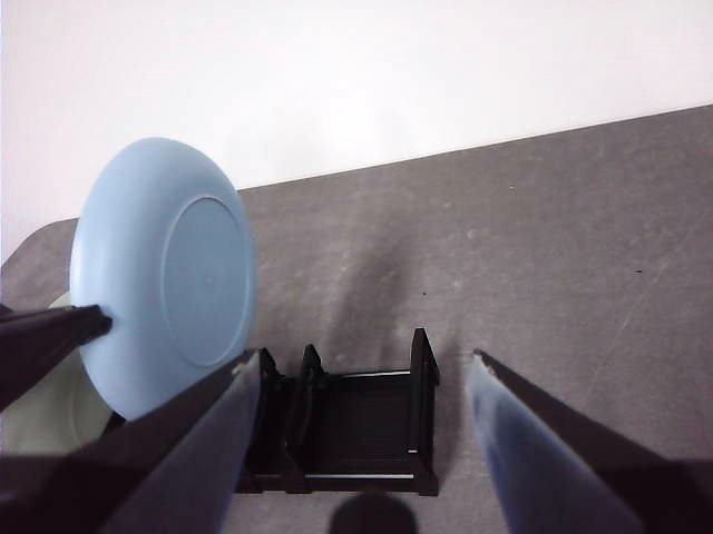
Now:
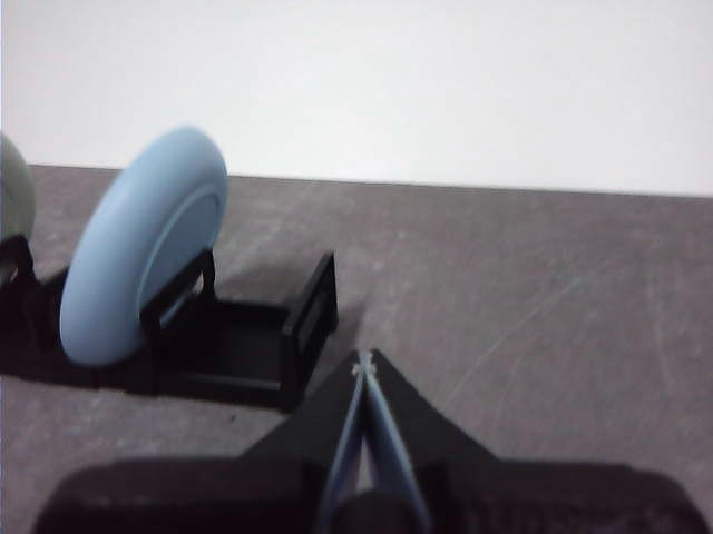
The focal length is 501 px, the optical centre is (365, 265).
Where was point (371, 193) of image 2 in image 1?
[424, 175]
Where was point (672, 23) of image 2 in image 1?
out of view
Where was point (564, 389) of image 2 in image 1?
[673, 420]
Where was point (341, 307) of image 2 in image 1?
[437, 350]
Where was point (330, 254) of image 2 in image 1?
[422, 332]
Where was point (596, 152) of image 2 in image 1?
[661, 70]
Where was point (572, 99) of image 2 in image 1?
[625, 21]
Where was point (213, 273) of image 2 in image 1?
[318, 359]
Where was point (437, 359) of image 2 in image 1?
hidden
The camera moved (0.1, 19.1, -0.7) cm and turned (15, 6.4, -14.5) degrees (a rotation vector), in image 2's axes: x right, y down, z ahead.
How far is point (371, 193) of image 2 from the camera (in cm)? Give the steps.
Match in image 1: (424, 175)
Lens distortion: small
Corrected for the turn = (424, 175) rotated by (-15, -6.4, 14.5) degrees = (372, 316)
Shift in y = 316 - 193 = 123 px
Pixels from centre = 316 - 265 = 51 px
Depth = (focal length × move down - pixels from centre × move ahead) / shift = (501 × 19.1 - 51 × (-0.7)) / 123 = (9569.1 - (-35.7)) / 123 = 9604.8 / 123 = 78.1 cm
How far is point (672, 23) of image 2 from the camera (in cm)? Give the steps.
Match in image 1: out of view, so can't triangulate
Estimated depth ≈ 66.4 cm
